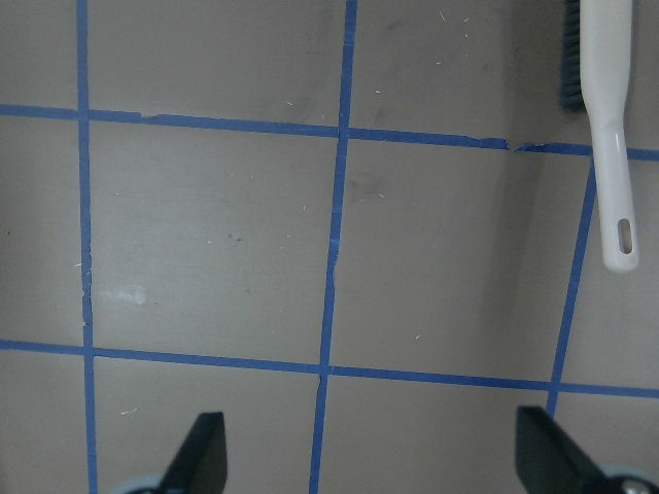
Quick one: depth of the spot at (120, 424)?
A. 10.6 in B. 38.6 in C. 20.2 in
C. 20.2 in
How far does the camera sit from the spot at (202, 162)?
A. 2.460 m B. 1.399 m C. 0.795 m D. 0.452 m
D. 0.452 m
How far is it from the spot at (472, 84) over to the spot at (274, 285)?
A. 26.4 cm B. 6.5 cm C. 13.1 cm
A. 26.4 cm
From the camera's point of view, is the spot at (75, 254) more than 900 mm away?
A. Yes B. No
B. No
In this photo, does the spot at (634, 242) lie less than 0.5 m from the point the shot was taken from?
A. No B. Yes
B. Yes
